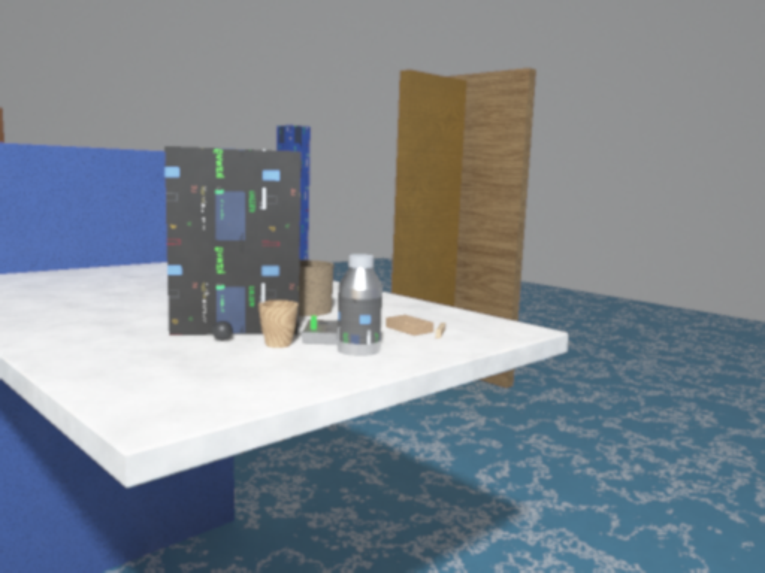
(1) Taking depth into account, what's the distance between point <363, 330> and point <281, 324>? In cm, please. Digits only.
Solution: 10.4
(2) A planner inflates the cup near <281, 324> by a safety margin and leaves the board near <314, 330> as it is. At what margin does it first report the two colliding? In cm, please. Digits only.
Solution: 1.1
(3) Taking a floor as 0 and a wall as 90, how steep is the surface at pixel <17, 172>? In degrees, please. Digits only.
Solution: 90
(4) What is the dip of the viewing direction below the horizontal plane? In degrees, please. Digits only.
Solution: 10
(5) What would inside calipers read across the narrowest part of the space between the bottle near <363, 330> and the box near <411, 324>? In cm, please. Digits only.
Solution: 8.3
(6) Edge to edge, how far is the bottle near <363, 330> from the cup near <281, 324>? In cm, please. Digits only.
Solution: 5.2
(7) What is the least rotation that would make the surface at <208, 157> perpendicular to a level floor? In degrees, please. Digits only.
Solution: 0
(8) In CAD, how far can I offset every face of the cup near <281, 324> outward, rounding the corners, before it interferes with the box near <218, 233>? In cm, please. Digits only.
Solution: 2.7
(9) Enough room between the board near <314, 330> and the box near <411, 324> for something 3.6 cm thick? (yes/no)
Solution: yes
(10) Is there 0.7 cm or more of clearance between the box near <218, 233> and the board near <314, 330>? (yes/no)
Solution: yes
